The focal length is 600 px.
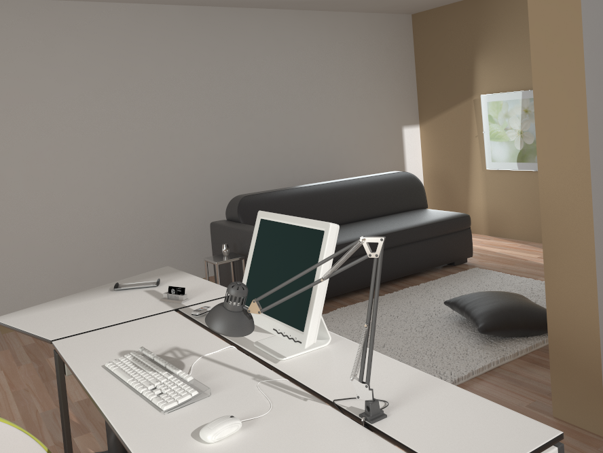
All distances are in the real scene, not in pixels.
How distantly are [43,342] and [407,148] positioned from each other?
4.52m

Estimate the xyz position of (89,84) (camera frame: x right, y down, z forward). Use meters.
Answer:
(-1.85, -1.23, 5.14)

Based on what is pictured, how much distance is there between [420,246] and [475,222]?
6.06ft

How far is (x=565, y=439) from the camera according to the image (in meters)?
2.67

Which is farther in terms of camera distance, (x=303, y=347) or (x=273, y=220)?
(x=273, y=220)

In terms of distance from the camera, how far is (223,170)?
19.4ft

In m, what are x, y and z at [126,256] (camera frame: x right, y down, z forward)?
(-1.58, 0.27, 5.50)

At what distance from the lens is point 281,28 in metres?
6.09

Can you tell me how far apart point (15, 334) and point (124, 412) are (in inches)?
137

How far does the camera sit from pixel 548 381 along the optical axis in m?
3.19

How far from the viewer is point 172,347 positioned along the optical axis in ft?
7.08

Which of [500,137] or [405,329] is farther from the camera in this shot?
[500,137]

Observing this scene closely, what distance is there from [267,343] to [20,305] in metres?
3.71

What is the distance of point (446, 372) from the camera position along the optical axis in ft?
10.9

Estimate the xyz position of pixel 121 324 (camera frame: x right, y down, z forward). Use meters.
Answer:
(-0.71, 0.38, 2.46)

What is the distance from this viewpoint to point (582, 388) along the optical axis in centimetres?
269

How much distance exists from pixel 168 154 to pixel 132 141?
14.1 inches

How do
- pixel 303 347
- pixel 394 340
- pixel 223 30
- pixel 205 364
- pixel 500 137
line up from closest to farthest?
pixel 303 347 < pixel 205 364 < pixel 394 340 < pixel 223 30 < pixel 500 137

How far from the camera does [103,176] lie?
5.30m

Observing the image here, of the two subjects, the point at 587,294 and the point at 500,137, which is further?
the point at 500,137

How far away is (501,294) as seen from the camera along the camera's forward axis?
395cm

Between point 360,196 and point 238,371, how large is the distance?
3.86m

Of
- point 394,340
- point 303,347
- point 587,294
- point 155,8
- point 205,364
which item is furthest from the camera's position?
point 155,8
